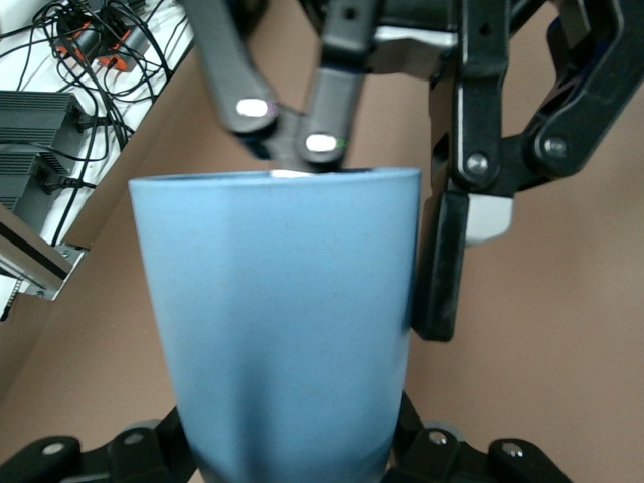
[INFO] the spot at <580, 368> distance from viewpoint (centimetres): 48.1
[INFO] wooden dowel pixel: Not found.
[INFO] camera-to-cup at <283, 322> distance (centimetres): 8.5
